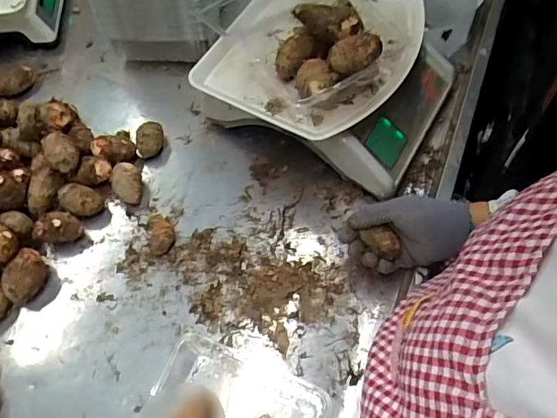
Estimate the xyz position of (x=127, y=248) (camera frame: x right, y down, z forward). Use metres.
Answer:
(-0.201, 0.052, 0.655)

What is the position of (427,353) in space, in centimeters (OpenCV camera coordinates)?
(9.0, 8.7, 29.6)

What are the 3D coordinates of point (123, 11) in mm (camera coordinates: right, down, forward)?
(-230, -291, 725)

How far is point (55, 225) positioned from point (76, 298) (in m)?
0.098

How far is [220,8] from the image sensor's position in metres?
0.682

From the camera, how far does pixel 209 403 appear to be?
0.544m

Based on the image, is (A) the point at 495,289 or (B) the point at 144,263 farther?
(B) the point at 144,263

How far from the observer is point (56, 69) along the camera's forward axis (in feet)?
2.690

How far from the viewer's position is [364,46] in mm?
536

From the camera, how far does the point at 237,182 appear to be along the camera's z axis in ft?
2.274

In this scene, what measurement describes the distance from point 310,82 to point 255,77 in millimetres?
93

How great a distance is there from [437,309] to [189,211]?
0.431m

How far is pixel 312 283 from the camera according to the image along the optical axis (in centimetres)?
61.8

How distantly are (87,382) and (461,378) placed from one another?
0.456 metres

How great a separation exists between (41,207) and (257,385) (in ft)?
1.236

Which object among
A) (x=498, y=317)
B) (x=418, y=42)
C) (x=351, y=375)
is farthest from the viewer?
(x=418, y=42)

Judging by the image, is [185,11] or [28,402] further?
[185,11]

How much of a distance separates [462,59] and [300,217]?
37.2 centimetres

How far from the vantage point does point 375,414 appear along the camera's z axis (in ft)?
1.081

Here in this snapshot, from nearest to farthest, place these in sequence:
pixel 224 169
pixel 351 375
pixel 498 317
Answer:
pixel 498 317, pixel 351 375, pixel 224 169

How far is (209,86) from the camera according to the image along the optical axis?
2.016 feet

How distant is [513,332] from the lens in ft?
0.836

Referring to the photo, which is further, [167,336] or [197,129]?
[197,129]
